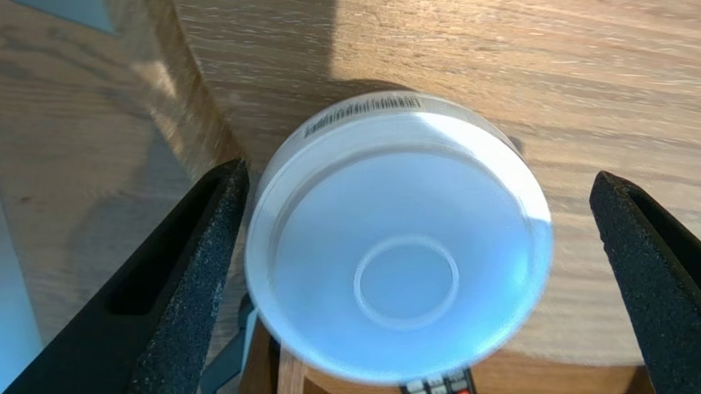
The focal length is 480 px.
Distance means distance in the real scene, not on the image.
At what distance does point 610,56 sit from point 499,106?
45 millimetres

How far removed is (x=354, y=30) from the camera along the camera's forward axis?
16.7 centimetres

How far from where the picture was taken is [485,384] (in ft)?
1.079

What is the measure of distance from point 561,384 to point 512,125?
9.53 inches

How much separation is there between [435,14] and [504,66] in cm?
3.2

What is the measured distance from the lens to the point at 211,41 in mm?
160

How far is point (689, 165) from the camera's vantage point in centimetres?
20.8

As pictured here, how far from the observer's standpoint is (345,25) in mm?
166

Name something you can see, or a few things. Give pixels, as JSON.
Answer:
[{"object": "jar", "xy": [398, 239]}]

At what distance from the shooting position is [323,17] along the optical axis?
16.5cm

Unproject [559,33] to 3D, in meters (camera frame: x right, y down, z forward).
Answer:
(0.077, -0.061, 0.169)

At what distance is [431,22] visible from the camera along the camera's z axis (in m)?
0.169

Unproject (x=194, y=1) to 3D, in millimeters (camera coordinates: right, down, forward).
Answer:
(-50, -63, 156)

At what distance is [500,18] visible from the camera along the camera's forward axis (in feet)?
0.557
